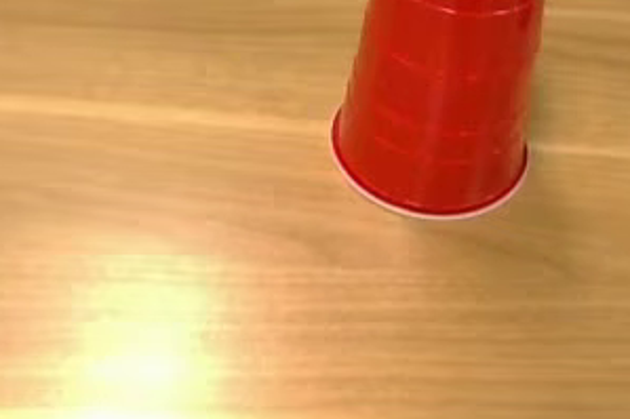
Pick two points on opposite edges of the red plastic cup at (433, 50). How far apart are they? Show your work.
Physical span ≈ 6.9 cm
Edges: (362, 42), (531, 62)
Span in pixels = √((531 − 362)² + (62 − 42)²) = 170 px
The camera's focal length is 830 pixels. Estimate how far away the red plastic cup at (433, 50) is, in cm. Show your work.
Depth = focal length × physical span ÷ span in pixels = 830 × 6.9 ÷ 170 = 33.7 cm
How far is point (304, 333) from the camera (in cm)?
33.5
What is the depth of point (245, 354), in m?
0.328
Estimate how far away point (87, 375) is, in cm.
31.7
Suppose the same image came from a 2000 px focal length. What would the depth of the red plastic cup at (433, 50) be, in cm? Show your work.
Depth = focal length × physical span ÷ span in pixels = 2000 × 6.9 ÷ 170 = 81.2 cm
